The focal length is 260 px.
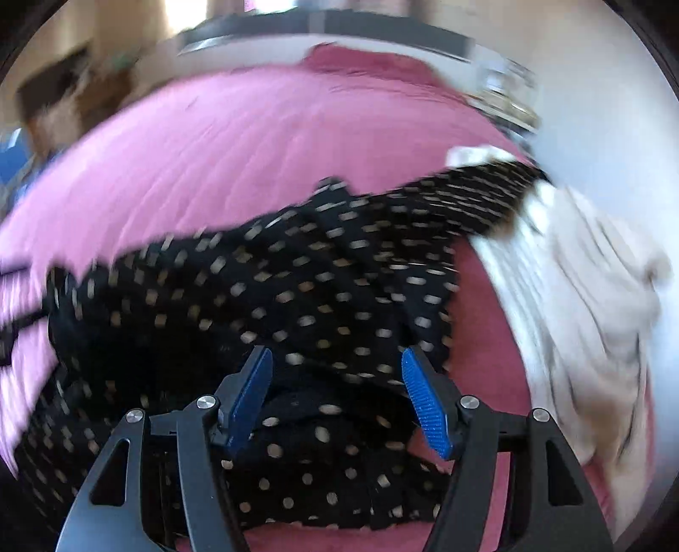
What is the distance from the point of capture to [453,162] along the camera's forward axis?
38.5 centimetres

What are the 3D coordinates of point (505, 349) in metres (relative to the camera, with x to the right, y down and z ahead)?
(0.146, 0.063, 0.192)

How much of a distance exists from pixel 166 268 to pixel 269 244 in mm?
74

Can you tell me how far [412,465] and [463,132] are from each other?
70.4cm

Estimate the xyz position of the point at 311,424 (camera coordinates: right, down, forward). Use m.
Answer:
(-0.015, 0.078, 0.123)

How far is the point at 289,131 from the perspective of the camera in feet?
1.394

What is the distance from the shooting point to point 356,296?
182 millimetres

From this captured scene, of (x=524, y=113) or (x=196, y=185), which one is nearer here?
(x=196, y=185)

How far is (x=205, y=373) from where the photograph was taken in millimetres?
145

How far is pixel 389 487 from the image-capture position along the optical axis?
0.363ft

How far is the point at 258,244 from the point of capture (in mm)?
178

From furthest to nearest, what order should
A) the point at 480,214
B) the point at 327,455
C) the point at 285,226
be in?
the point at 480,214
the point at 285,226
the point at 327,455

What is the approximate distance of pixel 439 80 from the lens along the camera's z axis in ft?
3.555

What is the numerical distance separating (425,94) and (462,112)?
18.5cm

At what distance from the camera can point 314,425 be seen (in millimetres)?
123

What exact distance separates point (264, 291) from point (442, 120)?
69.2 cm

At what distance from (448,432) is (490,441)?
0.52 inches

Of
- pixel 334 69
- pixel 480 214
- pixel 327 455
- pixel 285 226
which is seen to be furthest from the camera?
pixel 334 69

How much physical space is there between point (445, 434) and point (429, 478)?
3.95 inches

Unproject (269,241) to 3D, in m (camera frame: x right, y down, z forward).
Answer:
(-0.049, -0.025, 0.181)

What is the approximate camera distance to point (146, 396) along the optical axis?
126 millimetres

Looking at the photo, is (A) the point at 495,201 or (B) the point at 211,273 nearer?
(B) the point at 211,273

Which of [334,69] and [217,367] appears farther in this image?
[334,69]
